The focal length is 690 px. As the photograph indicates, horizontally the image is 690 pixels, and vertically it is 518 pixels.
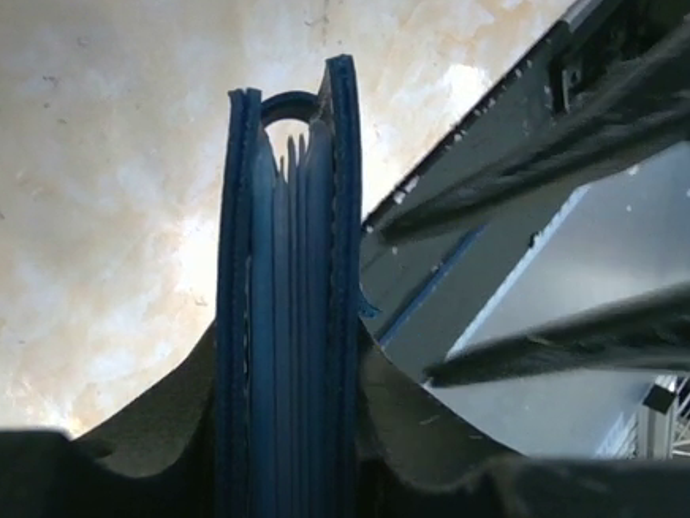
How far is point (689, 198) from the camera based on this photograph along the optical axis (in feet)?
2.12

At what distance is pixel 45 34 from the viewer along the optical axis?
6.74 inches

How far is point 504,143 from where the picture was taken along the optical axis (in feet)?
1.21

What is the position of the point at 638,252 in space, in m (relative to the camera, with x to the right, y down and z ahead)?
(0.243, -0.006, 0.590)

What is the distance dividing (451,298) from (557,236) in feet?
0.40

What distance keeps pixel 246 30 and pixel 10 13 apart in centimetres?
7.8

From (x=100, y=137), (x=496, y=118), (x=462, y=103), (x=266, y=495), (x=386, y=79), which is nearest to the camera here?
(x=266, y=495)

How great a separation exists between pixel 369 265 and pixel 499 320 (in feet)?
0.49

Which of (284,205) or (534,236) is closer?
(284,205)

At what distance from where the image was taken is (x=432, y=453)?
7.4 cm

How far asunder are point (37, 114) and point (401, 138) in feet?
0.54

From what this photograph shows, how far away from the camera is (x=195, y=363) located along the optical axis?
0.10 meters

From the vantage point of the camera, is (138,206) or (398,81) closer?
(138,206)

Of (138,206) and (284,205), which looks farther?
(138,206)

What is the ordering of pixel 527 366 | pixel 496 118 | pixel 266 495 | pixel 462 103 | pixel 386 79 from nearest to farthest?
pixel 266 495, pixel 527 366, pixel 386 79, pixel 462 103, pixel 496 118

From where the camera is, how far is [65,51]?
6.95 inches

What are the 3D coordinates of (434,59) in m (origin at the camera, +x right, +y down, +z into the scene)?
(0.039, -0.087, 0.300)

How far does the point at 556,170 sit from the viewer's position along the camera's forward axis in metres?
0.12

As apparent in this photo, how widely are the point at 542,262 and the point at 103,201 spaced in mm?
317

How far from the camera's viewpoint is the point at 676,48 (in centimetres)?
11.2

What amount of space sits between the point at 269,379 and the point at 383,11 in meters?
0.22

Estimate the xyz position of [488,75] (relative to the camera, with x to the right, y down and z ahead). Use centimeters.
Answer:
(6.9, -9.0, 33.6)

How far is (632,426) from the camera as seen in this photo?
2.566 feet
